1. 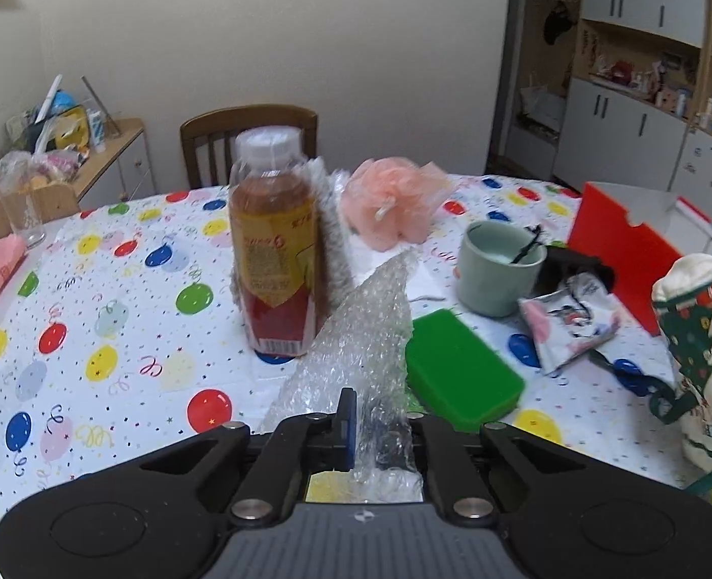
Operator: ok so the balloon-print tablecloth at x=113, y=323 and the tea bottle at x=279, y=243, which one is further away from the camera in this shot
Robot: The balloon-print tablecloth.
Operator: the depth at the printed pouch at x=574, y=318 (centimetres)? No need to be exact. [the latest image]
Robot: 32 centimetres.
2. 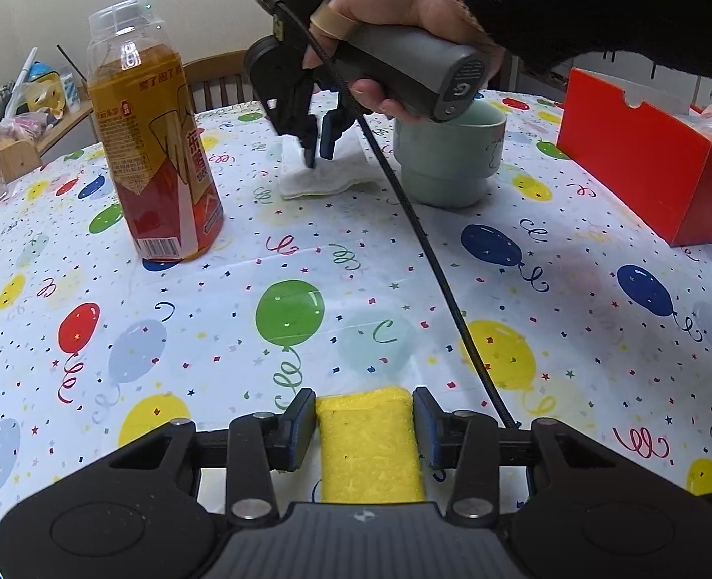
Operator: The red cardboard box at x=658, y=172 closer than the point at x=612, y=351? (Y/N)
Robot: N.
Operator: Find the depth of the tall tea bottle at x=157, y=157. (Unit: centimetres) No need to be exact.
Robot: 19 centimetres.
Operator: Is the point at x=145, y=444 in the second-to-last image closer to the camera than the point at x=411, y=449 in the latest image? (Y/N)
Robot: N.
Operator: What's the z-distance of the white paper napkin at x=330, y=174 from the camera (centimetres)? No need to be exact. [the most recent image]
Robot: 31 centimetres.
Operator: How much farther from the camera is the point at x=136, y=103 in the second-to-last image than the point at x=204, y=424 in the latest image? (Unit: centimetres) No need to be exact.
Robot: 77 centimetres.
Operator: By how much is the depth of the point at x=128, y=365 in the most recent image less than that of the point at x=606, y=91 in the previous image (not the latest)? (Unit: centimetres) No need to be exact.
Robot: 153 centimetres.
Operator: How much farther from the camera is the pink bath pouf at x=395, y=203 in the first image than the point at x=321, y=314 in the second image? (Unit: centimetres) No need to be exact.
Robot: 21 centimetres.
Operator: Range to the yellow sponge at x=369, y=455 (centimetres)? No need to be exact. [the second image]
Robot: 12 centimetres.
